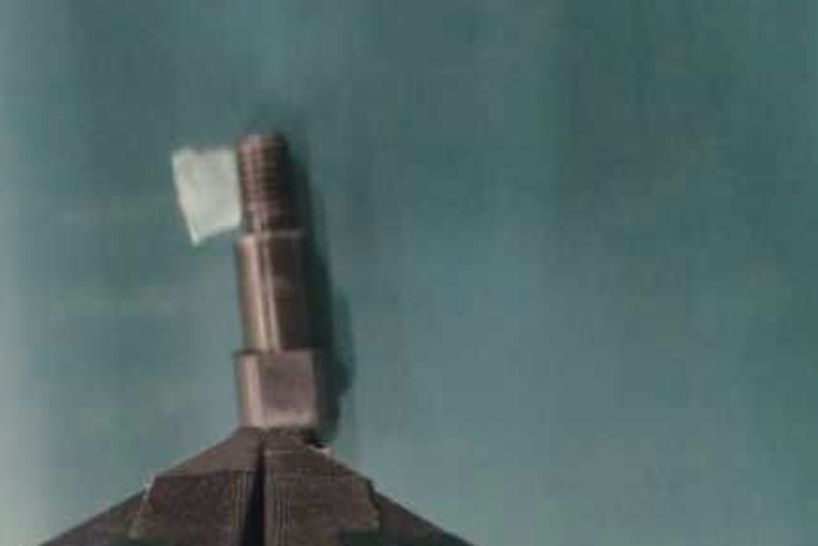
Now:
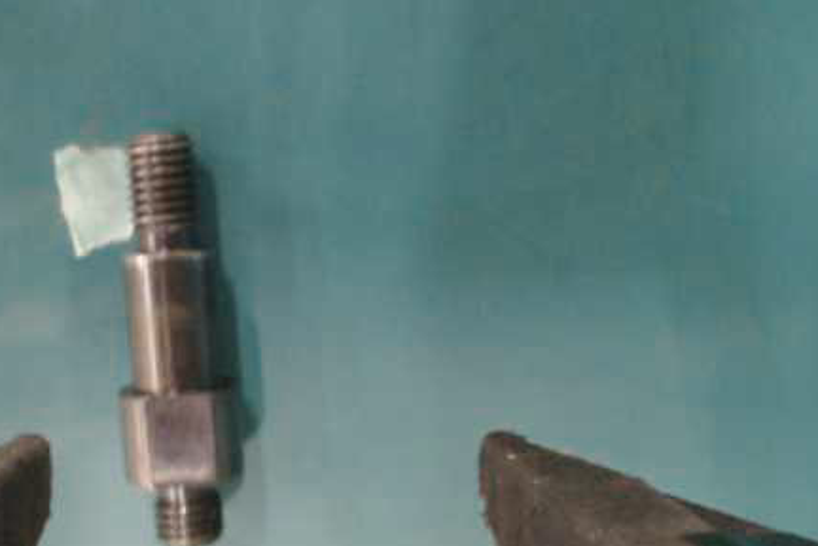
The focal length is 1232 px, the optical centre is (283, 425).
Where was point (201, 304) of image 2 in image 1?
[300, 275]
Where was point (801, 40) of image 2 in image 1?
[806, 24]
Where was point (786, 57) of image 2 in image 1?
[794, 39]
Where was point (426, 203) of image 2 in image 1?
[487, 182]
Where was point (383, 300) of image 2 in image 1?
[454, 267]
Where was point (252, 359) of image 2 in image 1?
[344, 322]
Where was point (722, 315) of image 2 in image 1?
[750, 266]
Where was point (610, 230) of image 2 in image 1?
[648, 196]
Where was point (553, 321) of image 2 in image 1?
[602, 278]
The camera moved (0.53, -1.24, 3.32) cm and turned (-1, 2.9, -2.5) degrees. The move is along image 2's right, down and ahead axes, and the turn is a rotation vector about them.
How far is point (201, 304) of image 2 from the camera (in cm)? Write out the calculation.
Same point in image 1: (300, 275)
Lens distortion: small
Corrected for the turn = (300, 275) rotated by (1, -2.9, 2.5) degrees = (245, 253)
Disparity in y = 253 - 304 = -51 px
Pixels from centre = 253 - 425 = -172 px
Depth = (focal length * move down - pixels from centre * move ahead) / disparity = (1232 * (-1.24) - (-172) * 3.32) / (-51) = (-1527.68 - (-571.04)) / (-51) = -956.64 / (-51) = 18.8 cm
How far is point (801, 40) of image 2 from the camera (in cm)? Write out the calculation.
Same point in image 1: (806, 24)
Lens distortion: small
Corrected for the turn = (806, 24) rotated by (1, -2.9, 2.5) degrees = (754, 30)
Disparity in x = 754 - 801 = -47 px
Pixels from centre = 754 - 283 = 471 px
Depth = (focal length * move right - pixels from centre * move ahead) / disparity = (1232 * 0.53 - 471 * 3.32) / (-47) = (652.96 - 1563.72) / (-47) = -910.76 / (-47) = 19.4 cm
